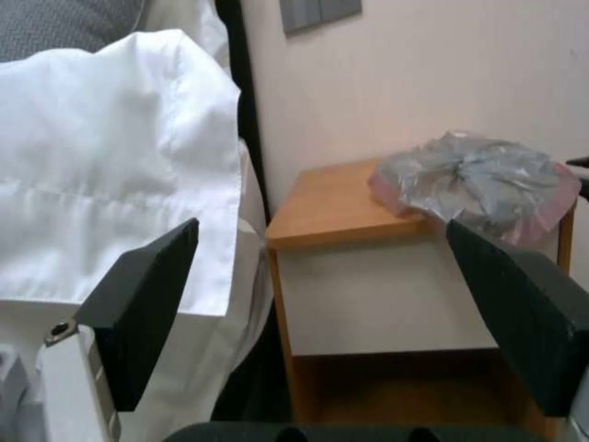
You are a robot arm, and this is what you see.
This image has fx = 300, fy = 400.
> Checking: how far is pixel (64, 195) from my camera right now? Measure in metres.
0.158 metres
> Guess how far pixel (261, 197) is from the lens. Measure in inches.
27.3 inches
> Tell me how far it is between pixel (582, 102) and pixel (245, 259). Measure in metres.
0.710 metres
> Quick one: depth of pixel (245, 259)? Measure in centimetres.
28.9 centimetres
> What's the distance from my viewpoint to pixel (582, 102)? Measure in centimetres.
58.1 centimetres
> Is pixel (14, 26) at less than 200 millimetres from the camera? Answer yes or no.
no
